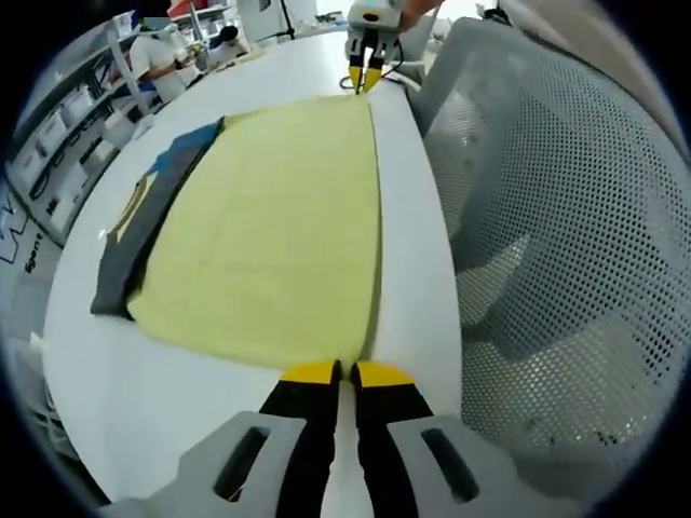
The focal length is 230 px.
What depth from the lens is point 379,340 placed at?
0.131 metres

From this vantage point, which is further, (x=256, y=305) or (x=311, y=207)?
(x=311, y=207)

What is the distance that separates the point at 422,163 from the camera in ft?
0.664

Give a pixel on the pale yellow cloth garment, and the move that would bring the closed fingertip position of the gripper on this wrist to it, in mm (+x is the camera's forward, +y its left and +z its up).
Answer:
(270,226), offset (54, 63, 77)

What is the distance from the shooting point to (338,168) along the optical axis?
0.203 metres

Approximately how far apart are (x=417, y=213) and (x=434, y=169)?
0.078m

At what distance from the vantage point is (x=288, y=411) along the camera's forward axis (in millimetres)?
62

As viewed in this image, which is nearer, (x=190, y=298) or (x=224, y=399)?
(x=224, y=399)

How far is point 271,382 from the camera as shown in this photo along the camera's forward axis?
0.121 meters

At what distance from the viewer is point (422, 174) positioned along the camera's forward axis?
19.5 centimetres

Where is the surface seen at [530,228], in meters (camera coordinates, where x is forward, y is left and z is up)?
(0.101, -0.104, 0.017)

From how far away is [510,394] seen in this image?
0.274ft

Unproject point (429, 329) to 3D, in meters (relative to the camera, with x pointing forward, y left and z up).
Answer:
(0.131, -0.049, -0.044)

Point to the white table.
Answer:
(119, 379)

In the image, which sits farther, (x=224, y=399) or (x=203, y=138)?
(x=203, y=138)

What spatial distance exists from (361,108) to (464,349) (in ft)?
0.998

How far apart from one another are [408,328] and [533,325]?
0.076 meters

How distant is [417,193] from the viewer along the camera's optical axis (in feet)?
0.603

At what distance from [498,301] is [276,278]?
145 mm
